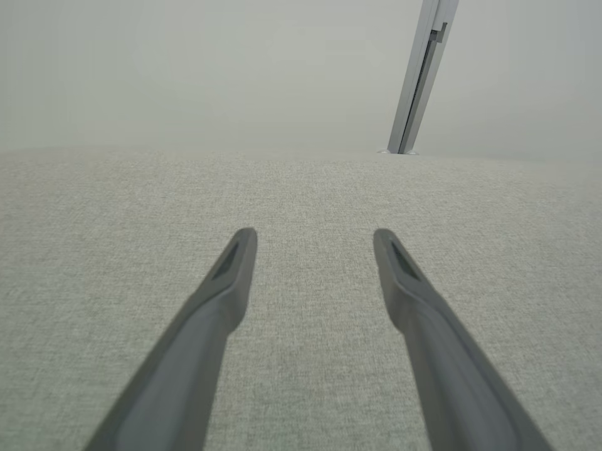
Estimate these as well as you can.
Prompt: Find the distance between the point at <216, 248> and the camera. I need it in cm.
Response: 22 centimetres

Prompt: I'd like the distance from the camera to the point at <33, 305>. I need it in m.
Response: 0.18 metres

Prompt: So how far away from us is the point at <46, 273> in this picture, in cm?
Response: 20 centimetres

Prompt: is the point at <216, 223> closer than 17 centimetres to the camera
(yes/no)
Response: no

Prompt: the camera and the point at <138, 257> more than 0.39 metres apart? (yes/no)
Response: no

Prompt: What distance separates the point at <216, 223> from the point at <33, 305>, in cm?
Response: 12 centimetres

